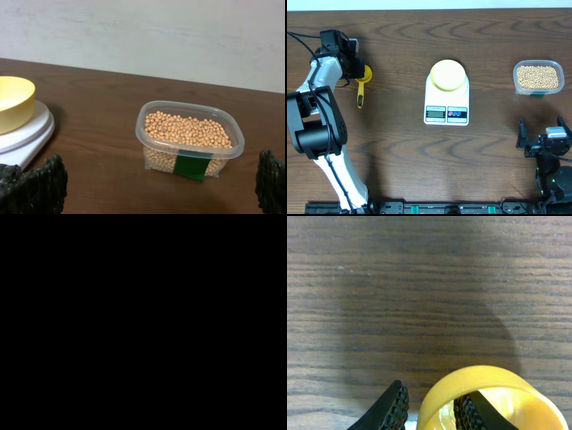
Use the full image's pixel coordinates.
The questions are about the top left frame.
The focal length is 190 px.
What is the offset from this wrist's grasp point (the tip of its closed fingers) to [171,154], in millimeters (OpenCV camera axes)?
(33, 32, 172)

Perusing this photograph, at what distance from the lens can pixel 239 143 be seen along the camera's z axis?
0.855ft

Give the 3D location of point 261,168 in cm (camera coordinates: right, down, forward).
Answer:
(5.5, 2.8, 8.4)

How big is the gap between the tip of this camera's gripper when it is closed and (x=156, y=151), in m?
0.178

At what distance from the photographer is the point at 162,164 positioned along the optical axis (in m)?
0.289

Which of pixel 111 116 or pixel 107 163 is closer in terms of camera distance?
pixel 107 163

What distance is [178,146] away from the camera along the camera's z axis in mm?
250

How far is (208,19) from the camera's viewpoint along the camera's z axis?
1.712 feet

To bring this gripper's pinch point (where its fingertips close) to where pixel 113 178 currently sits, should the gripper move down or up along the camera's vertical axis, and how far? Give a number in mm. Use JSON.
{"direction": "down", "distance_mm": 70}

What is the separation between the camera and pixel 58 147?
33.4 centimetres

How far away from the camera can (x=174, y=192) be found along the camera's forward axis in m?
0.269

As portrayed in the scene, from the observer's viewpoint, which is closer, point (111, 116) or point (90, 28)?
point (111, 116)

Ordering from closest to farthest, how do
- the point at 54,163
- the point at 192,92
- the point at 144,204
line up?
the point at 54,163
the point at 144,204
the point at 192,92

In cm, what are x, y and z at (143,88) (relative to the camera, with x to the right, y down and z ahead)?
(0.4, -5.1, 53.9)

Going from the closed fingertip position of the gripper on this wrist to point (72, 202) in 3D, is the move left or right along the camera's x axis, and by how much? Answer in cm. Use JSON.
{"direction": "left", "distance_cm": 9.6}

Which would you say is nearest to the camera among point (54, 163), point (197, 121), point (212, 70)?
point (54, 163)

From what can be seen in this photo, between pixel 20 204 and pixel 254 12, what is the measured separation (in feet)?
2.067

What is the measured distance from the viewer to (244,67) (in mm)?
579

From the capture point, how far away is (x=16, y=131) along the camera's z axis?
0.300 m

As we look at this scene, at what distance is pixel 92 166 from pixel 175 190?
0.426ft

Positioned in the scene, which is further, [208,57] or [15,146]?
[208,57]

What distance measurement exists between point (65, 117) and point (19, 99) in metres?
0.090

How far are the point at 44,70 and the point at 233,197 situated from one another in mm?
596

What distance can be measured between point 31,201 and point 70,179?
8.83 inches

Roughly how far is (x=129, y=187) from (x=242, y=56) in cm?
51.1

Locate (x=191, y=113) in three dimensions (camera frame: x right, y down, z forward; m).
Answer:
(0.089, 0.011, 0.342)

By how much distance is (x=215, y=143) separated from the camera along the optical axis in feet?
0.940
